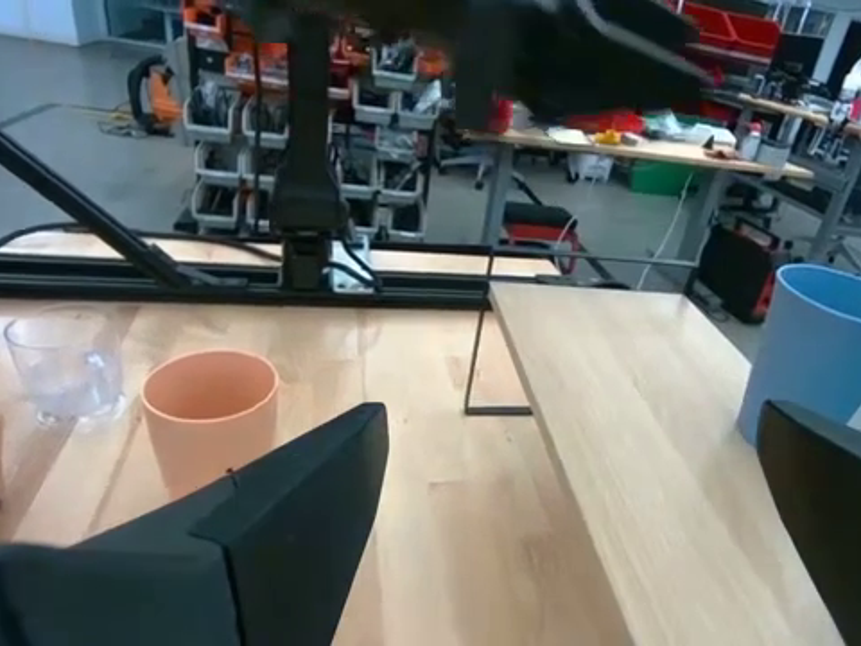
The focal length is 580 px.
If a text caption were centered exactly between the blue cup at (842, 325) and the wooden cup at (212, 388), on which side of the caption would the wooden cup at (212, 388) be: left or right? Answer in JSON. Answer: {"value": "left"}
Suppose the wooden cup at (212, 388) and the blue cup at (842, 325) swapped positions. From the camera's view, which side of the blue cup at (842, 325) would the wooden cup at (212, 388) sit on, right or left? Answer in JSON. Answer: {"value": "right"}
